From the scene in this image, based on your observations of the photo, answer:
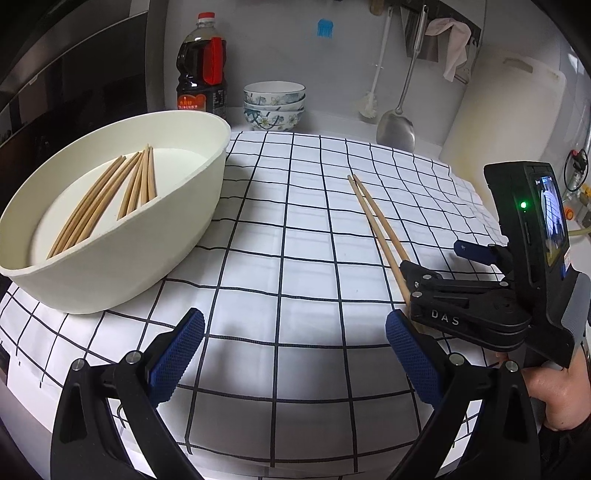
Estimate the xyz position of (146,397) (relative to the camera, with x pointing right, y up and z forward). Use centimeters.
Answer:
(-4.4, -4.4, 4.5)

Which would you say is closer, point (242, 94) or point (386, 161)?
point (386, 161)

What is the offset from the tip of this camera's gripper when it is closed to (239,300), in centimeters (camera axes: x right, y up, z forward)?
(-4.1, -0.4, 2.8)

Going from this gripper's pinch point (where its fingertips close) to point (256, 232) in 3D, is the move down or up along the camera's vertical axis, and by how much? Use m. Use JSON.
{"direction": "up", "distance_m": 0.048}

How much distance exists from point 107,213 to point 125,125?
0.558 feet

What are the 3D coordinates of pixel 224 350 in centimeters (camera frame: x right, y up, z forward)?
(-4.6, -6.6, 13.0)

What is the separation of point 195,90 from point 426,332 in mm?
475

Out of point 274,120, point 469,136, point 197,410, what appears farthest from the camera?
point 469,136

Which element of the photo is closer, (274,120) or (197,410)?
(197,410)

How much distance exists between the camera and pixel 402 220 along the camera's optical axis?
261 mm

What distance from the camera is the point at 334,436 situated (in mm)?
97

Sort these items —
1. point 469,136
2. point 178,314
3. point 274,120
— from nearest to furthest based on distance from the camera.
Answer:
1. point 178,314
2. point 274,120
3. point 469,136

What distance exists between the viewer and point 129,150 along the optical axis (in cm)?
25.2

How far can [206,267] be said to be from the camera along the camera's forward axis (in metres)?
0.174

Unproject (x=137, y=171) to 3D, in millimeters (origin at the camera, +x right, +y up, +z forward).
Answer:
(-193, 93, 217)

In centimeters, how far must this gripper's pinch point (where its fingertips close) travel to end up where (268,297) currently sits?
4.0

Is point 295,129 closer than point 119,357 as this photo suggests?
No

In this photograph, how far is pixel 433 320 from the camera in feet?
0.400

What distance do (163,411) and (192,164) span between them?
255 millimetres

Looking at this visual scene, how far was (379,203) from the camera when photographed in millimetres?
279

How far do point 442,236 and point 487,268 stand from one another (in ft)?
0.272

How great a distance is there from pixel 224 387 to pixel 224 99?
0.447 meters

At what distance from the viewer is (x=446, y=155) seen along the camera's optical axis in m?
0.476

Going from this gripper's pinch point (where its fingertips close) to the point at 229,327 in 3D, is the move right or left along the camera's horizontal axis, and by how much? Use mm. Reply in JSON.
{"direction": "left", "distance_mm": 45}

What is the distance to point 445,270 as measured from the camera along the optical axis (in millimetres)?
213

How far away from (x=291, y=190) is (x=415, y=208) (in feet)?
0.585

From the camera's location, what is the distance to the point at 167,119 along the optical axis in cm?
24.3
